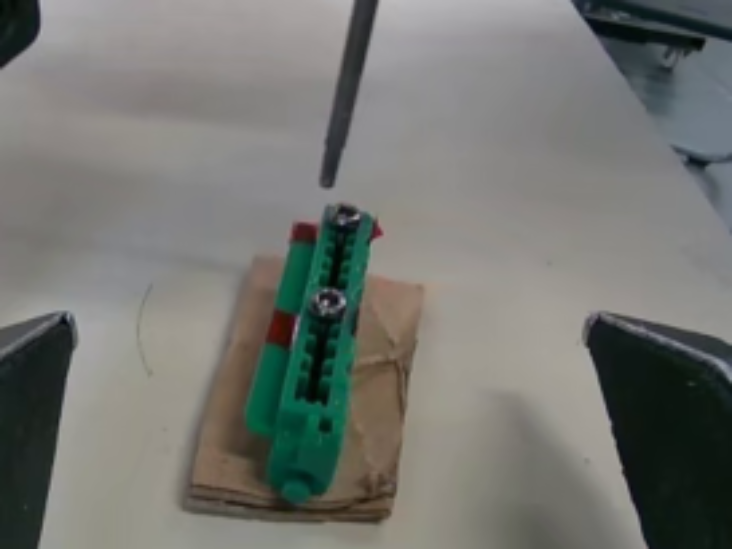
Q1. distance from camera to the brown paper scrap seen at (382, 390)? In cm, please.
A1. 11.2 cm

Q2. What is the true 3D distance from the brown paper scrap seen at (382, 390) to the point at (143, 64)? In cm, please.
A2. 11.8 cm

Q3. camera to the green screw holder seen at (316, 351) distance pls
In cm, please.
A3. 10.6 cm

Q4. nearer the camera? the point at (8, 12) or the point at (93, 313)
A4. the point at (8, 12)

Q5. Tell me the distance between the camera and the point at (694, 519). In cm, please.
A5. 8.0 cm

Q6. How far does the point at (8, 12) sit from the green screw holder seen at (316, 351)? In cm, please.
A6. 5.7 cm

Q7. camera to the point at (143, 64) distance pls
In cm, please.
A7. 18.8 cm

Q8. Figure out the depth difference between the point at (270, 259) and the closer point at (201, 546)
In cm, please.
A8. 3.9 cm

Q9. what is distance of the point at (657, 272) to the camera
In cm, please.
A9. 15.4 cm

